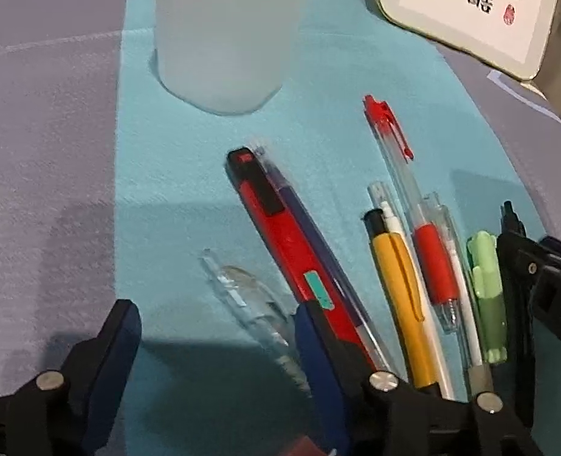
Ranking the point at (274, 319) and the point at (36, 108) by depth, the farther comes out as the point at (36, 108).
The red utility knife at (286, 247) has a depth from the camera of 146 millimetres.
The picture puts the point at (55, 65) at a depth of 177 millimetres.
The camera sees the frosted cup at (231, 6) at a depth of 133 millimetres.
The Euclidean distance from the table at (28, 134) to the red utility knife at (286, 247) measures 137 millimetres.
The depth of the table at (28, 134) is 150 millimetres.
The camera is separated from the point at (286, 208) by 154 millimetres.
